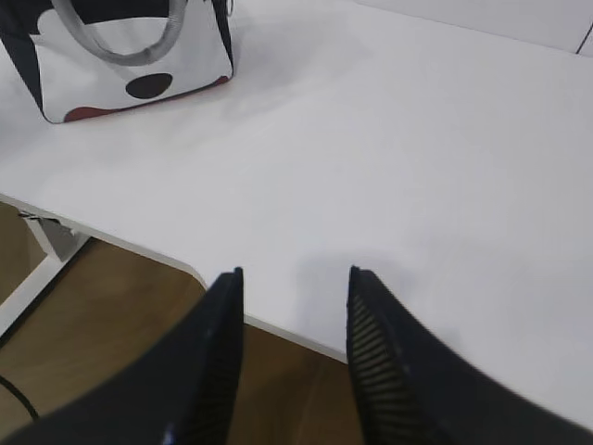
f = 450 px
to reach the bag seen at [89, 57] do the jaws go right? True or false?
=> false
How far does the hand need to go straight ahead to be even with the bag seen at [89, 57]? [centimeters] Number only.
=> 38
